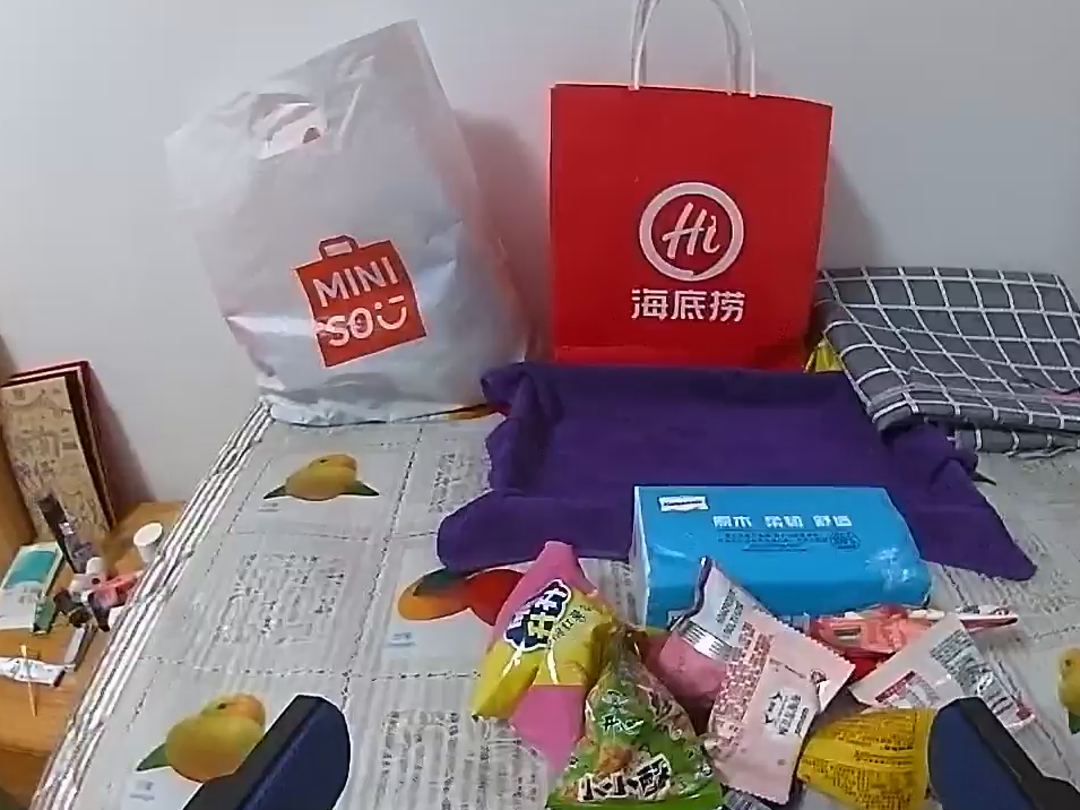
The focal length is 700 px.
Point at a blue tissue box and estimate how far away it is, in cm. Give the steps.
Location: (806, 548)
Edge pixels: (632, 557), (919, 557)
Apparent size = 919 - 632 = 287 px
Real size ≈ 15.7 cm
Distance = focal length · real size / apparent size = 700 · 15.7 / 287 = 38.3 cm
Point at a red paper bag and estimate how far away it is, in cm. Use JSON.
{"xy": [687, 200], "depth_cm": 51.7}
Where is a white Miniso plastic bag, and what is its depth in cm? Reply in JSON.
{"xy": [328, 190], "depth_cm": 43.2}
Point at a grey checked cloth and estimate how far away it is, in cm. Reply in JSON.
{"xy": [988, 353], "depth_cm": 62.7}
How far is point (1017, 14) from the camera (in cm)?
50.5
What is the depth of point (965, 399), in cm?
54.6
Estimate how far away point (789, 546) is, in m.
0.36
